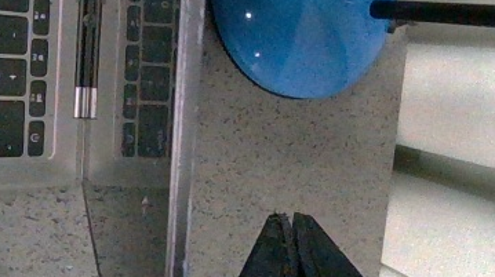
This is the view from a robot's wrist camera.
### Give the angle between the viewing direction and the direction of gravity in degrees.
36°

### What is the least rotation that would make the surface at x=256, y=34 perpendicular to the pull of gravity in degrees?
22°

